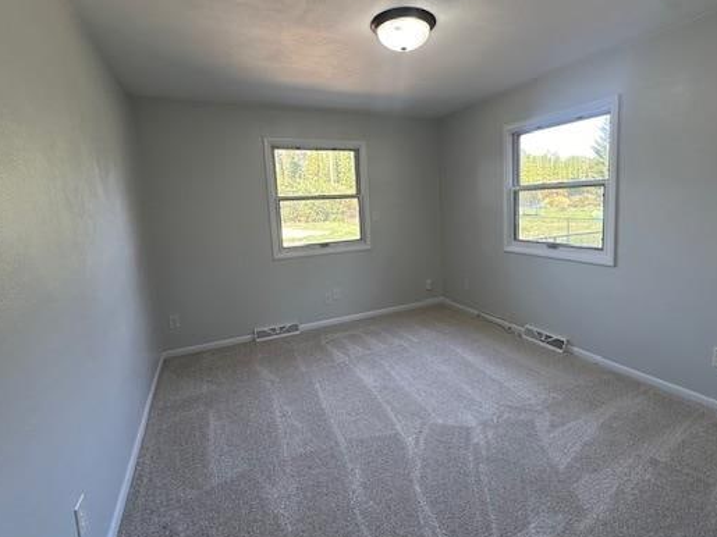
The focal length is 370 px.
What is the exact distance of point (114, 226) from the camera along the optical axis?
232 cm

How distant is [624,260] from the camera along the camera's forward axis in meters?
2.46

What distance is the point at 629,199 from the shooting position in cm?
236

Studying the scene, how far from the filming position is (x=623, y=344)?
2.56 m

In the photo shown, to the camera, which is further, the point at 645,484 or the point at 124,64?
the point at 124,64

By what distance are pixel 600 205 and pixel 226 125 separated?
3.30 meters

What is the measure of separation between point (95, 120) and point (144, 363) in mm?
1622

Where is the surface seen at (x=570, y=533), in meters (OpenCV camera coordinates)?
(0.86, 1.06, 1.47)

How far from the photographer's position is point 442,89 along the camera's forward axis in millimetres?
3159

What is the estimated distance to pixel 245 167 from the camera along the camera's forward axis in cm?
358

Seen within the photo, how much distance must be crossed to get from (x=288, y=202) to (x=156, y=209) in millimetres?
1153

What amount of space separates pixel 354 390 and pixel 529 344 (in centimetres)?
166

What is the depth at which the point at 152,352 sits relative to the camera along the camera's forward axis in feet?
10.4

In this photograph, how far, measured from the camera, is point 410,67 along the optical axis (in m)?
2.64

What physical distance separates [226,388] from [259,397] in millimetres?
326

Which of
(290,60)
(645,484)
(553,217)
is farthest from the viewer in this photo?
(553,217)

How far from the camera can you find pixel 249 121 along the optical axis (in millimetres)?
3542

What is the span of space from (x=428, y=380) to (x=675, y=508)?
1.52 meters

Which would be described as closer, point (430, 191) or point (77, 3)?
point (77, 3)

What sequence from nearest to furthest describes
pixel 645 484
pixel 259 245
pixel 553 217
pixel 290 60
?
pixel 645 484 < pixel 290 60 < pixel 553 217 < pixel 259 245

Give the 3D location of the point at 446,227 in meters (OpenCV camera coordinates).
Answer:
(1.11, -0.52, 4.43)

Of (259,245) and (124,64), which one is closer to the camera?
(124,64)

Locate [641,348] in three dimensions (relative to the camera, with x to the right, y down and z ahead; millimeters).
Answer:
(2002, 560, 2447)
